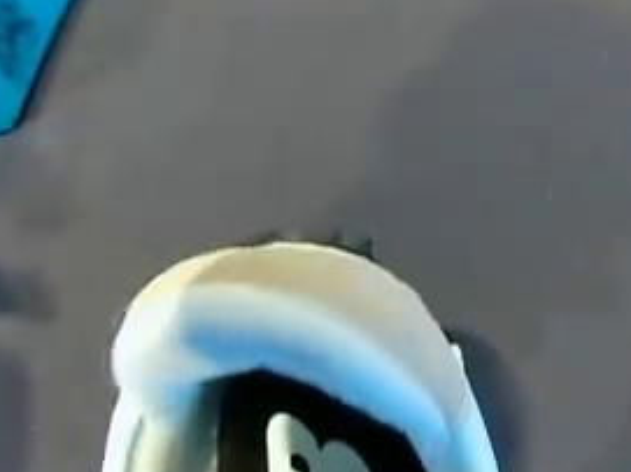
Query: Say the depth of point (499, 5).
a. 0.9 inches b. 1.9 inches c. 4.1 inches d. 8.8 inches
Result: d
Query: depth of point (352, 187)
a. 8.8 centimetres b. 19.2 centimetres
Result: b
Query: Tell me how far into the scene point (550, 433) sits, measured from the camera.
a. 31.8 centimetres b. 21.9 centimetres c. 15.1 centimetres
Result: c
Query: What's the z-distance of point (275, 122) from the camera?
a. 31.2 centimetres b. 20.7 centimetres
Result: b
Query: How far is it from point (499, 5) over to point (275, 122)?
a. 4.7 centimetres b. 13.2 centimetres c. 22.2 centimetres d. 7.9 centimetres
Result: b
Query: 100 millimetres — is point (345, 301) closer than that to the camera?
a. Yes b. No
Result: a
